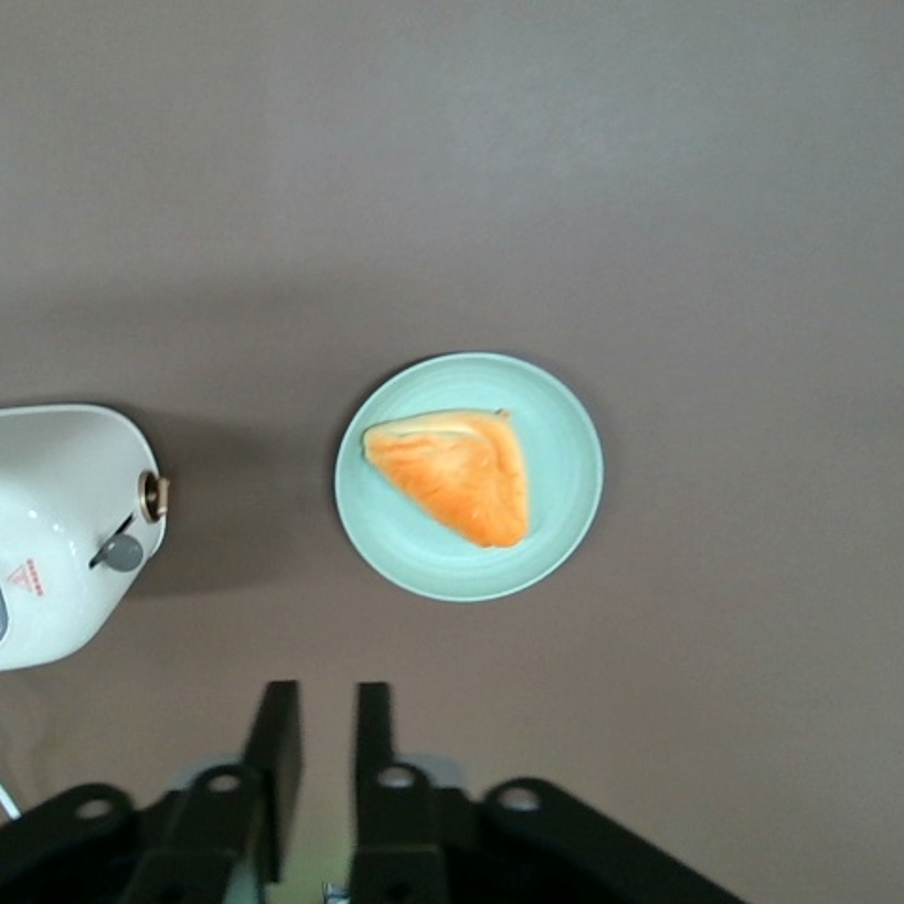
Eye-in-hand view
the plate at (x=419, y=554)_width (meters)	0.20
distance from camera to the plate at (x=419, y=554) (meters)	0.58
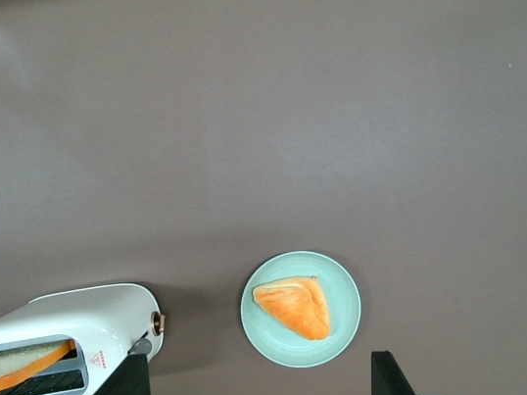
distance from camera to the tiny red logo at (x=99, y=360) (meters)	0.49
